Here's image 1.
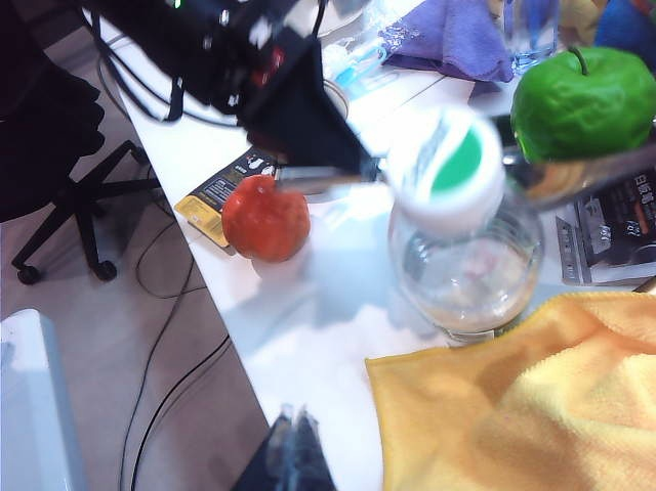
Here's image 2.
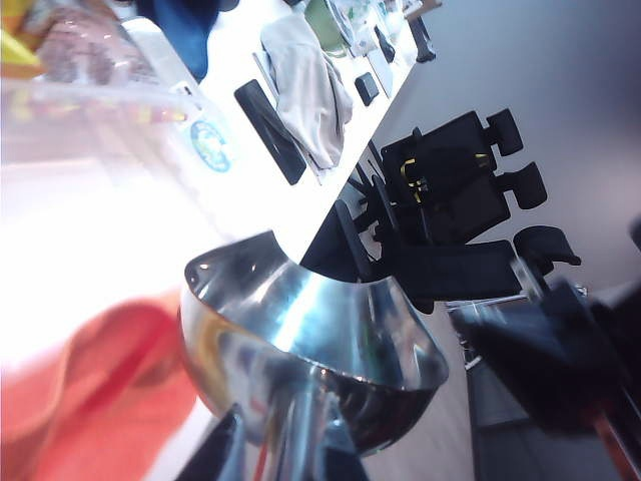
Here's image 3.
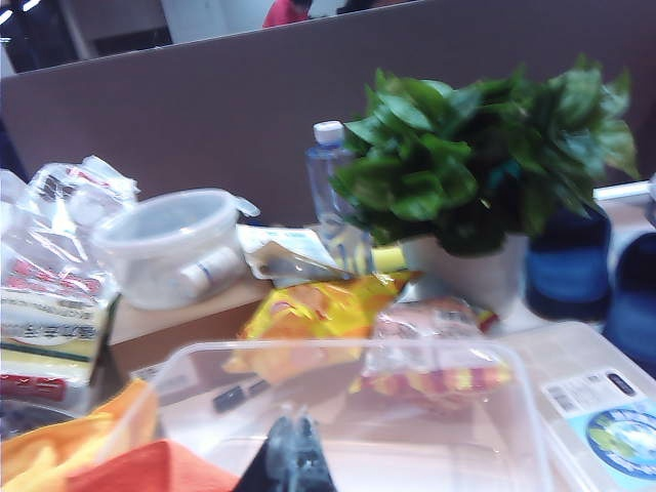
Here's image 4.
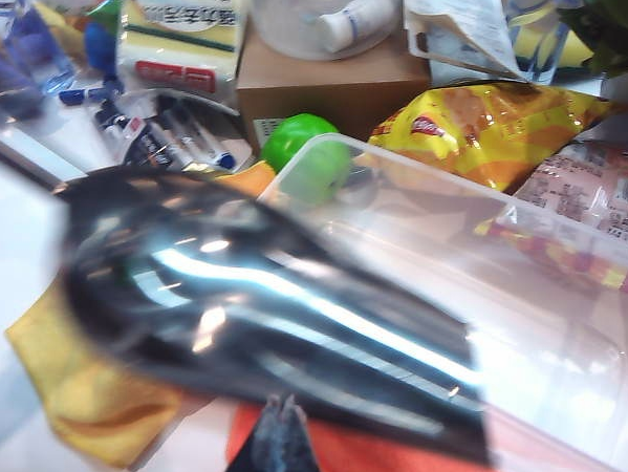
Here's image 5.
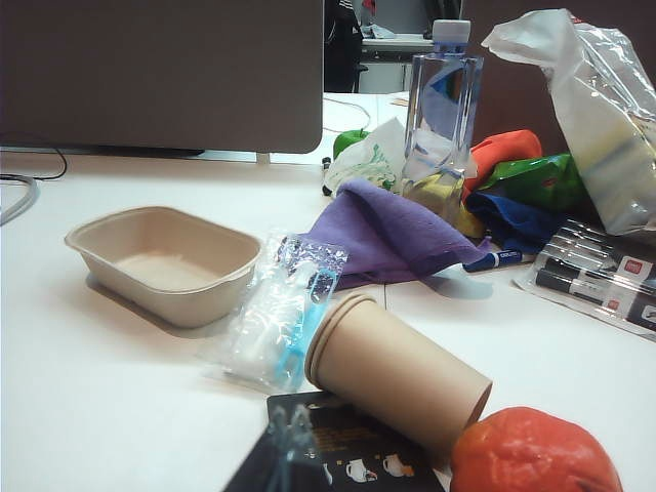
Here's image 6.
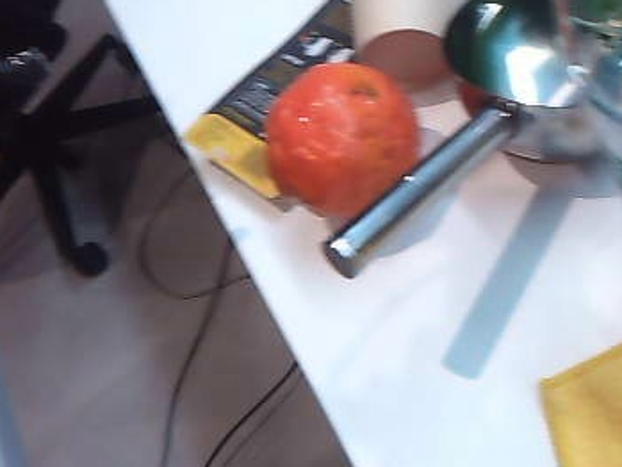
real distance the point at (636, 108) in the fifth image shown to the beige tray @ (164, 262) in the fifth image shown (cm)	53.5
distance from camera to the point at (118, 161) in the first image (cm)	190.8
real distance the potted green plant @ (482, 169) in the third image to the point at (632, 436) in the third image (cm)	22.8
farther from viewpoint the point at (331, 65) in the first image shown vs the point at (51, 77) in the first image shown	point at (51, 77) in the first image shown
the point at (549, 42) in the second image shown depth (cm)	286.2
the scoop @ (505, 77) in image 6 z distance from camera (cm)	38.1
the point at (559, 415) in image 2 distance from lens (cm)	25.6
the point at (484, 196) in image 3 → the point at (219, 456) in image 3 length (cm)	32.7
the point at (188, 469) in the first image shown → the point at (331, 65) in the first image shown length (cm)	108.2
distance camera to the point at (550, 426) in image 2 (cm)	25.8
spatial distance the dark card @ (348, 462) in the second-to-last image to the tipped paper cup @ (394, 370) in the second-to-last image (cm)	6.0
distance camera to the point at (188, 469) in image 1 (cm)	118.5
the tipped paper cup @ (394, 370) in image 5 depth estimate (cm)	27.2
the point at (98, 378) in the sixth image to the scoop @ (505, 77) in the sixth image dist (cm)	140.2
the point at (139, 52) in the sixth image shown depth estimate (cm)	62.2
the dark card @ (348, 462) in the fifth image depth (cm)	27.2
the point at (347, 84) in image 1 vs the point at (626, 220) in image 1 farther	point at (347, 84) in image 1
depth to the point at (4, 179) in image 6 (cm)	194.1
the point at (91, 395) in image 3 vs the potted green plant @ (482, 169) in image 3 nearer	potted green plant @ (482, 169) in image 3
